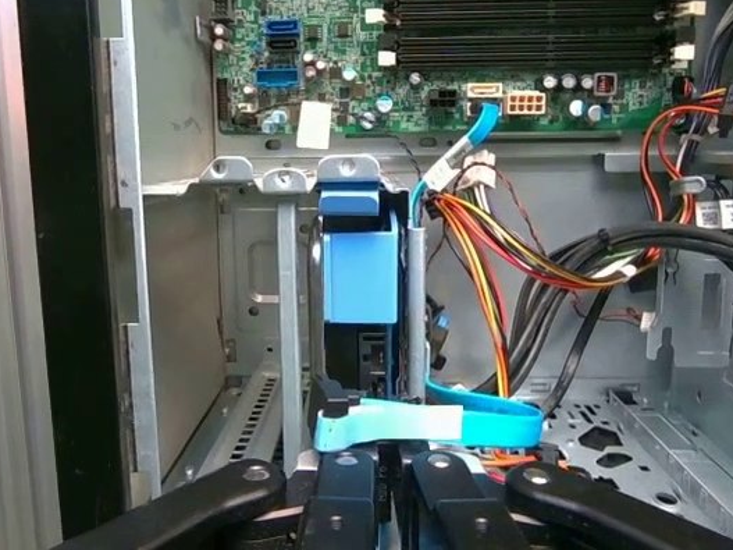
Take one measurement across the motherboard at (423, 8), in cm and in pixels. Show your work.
Real span ≈ 23.8 cm
Edges: (213, 8), (701, 8)
Span in the image = 701 - 213 = 488 px
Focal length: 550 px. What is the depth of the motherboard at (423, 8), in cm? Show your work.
Distance from the camera = focal length × real span / span in the image = 550 × 23.8 / 488 = 26.8 cm
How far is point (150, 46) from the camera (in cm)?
21.2
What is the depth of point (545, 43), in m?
0.277
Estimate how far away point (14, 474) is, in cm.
35.4
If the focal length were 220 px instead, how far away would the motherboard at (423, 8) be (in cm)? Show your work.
Distance from the camera = focal length × real span / span in the image = 220 × 23.8 / 488 = 10.7 cm
